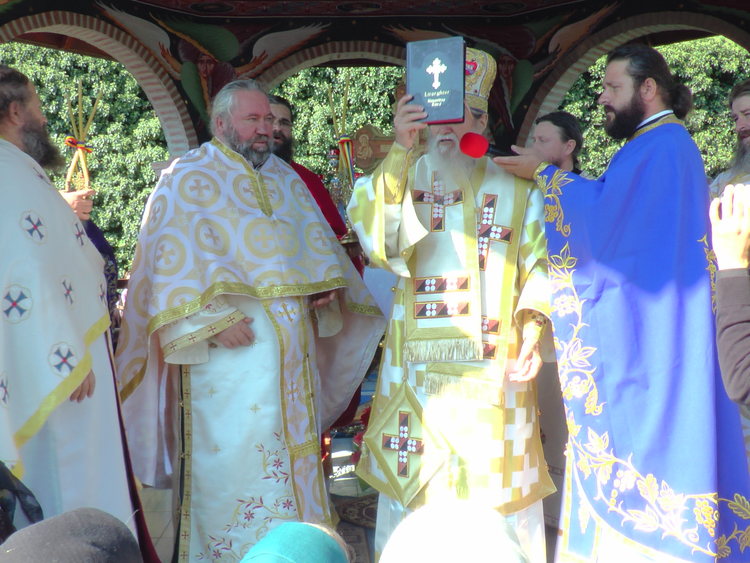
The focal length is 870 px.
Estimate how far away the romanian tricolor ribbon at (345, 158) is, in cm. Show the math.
Endpoints: (346, 134), (351, 187)
Physical size ≈ 23.0 cm
Size in pixels = √((351 - 346)² + (187 - 134)²) = 53 px
Distance = focal length × physical size / size in pixels = 870 × 23.0 / 53 = 377.5 cm
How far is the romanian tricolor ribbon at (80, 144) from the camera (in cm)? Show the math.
Endpoints: (65, 139), (92, 148)
Physical size ≈ 10.8 cm
Size in pixels = √((92 - 65)² + (148 - 139)²) = 28 px
Distance = focal length × physical size / size in pixels = 870 × 10.8 / 28 = 335.6 cm
